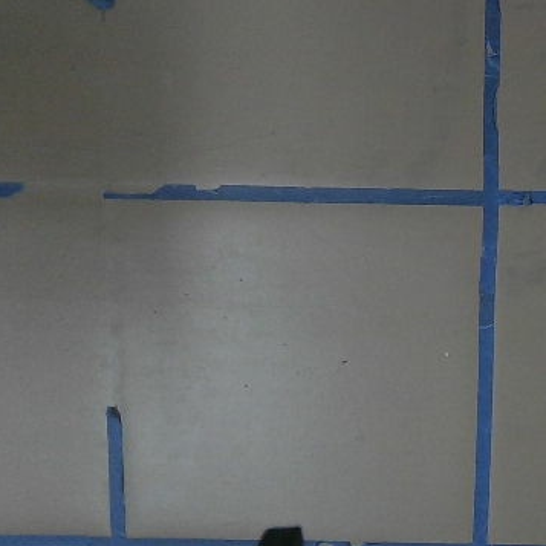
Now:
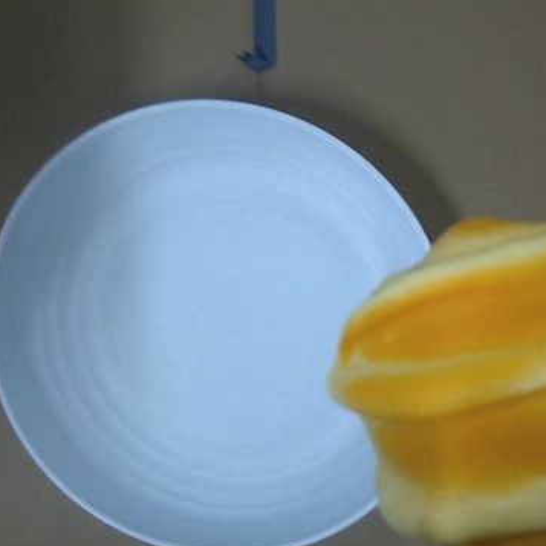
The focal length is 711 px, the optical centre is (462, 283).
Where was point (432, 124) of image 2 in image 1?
[226, 43]
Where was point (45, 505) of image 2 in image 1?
out of view
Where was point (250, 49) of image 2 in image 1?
out of view
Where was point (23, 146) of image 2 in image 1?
out of view
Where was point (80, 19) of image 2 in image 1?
out of view
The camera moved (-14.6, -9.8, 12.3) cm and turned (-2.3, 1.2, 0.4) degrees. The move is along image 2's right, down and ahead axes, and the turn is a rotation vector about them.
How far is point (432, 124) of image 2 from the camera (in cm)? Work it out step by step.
In image 1: (226, 43)
Lens distortion: small
Without the rotation = (226, 43) rotated by (2.3, -1.2, -0.4) degrees = (204, 11)
Disparity in x = 204 − 432 = -228 px
Pixels from centre = 204 − 462 = -258 px
Depth = (focal length × move right − pixels from centre × move ahead) / disparity = (711 × (-14.6) − (-258) × 12.3) / (-228) = (-10380.6 − (-3173.4)) / (-228) = -7207.2 / (-228) = 31.6 cm
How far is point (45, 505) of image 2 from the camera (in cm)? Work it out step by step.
In image 1: out of view, so can't triangulate
Depth ≈ 34.9 cm
